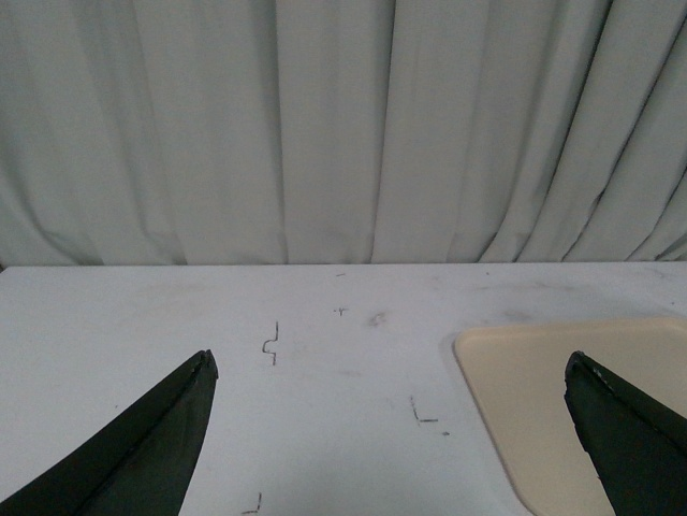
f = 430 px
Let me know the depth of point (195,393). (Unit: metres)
Maybe 0.088 metres.

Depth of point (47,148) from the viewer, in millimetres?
It's 493 millimetres away.

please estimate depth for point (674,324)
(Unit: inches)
About 20.2 inches.

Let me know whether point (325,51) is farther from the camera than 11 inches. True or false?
True.

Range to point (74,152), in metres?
Close to 0.486 metres.

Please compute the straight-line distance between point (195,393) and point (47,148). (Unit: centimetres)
They're about 53.7 centimetres apart.

